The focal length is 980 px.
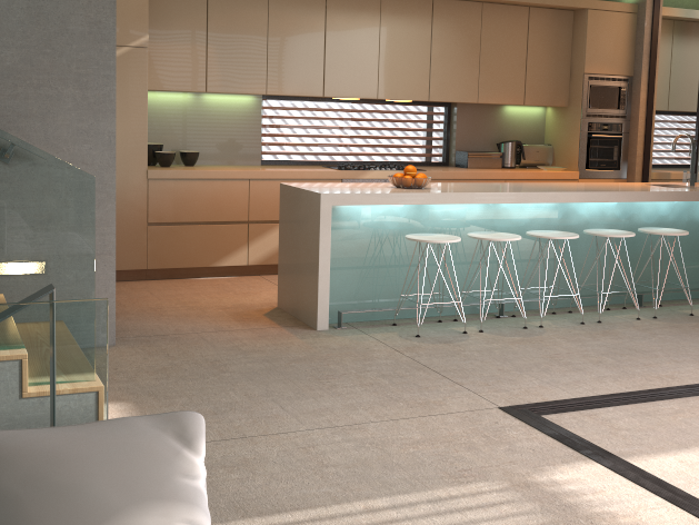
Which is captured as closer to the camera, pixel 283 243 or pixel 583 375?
pixel 583 375

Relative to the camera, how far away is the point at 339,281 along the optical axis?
665 cm

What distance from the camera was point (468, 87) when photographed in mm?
9176

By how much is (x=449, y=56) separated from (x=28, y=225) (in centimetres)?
550

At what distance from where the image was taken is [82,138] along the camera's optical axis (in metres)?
5.69

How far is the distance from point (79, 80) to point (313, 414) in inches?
94.5

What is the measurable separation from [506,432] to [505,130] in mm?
5795

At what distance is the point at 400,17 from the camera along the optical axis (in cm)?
879

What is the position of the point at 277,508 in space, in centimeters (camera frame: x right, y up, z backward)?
(-26, -90, -364)

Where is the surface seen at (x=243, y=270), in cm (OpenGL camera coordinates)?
(-89, -7, -842)

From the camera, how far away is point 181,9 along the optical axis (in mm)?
8024

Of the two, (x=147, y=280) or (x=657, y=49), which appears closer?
(x=147, y=280)

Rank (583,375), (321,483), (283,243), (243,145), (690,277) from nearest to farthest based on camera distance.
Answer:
(321,483) < (583,375) < (283,243) < (690,277) < (243,145)

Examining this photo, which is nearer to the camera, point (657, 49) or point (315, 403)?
point (315, 403)

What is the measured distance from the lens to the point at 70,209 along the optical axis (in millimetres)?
4437

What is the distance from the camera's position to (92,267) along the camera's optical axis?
452 cm

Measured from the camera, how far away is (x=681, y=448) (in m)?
4.41

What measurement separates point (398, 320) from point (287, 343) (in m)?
1.01

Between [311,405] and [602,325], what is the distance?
279 centimetres

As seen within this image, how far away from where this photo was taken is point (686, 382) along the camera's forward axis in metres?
5.44

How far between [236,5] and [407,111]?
2.15 meters

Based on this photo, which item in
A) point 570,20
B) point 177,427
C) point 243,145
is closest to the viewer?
point 177,427

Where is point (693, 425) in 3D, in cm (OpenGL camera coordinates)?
(168, -79, -475)
